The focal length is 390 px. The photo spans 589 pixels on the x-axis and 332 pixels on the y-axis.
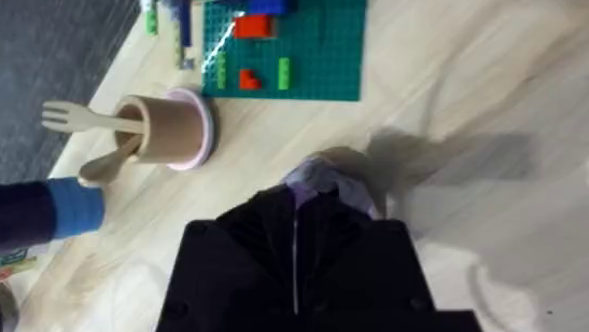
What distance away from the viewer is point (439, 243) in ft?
0.89

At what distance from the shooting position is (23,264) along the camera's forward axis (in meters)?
0.58

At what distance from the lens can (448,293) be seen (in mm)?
271

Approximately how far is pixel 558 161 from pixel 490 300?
9.8 cm

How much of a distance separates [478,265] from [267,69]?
0.22 m

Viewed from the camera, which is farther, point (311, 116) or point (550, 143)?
point (311, 116)

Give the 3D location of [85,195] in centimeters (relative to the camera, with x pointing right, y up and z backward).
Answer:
(-25.1, -3.6, -47.1)

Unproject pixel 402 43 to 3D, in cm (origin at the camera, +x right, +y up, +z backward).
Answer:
(7.4, 8.5, -27.3)

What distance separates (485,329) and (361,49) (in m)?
0.21

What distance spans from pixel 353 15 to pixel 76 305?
0.53 m

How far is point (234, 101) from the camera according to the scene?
358mm

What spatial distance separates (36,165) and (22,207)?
2317 millimetres

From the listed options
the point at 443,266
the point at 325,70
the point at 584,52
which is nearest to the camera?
the point at 584,52

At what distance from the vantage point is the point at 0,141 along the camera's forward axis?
2.60 metres

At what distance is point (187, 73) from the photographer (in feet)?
1.27

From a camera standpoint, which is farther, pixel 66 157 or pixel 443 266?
pixel 66 157

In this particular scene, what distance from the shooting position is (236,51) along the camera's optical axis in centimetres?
34.5

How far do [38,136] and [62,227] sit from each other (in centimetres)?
226.0

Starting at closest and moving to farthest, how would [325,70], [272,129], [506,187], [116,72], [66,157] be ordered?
[506,187] < [325,70] < [272,129] < [116,72] < [66,157]

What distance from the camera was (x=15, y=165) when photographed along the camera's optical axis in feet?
8.22

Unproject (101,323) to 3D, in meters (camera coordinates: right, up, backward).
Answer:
(-0.254, -0.208, -0.516)

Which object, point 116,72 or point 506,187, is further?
point 116,72

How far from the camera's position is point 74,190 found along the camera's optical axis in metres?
0.47
